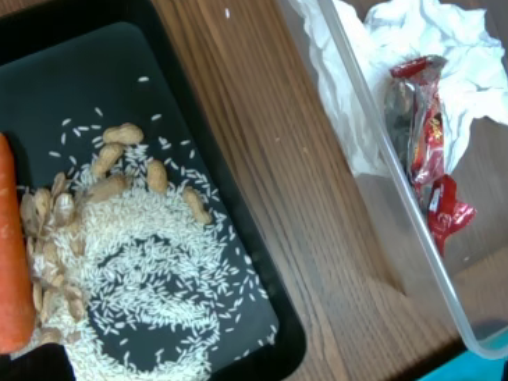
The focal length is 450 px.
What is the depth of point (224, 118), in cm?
32.4
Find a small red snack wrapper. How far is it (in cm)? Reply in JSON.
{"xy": [448, 214], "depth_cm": 31.7}
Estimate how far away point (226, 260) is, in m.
0.33
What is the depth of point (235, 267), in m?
0.33
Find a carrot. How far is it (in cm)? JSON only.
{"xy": [6, 313], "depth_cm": 26.9}
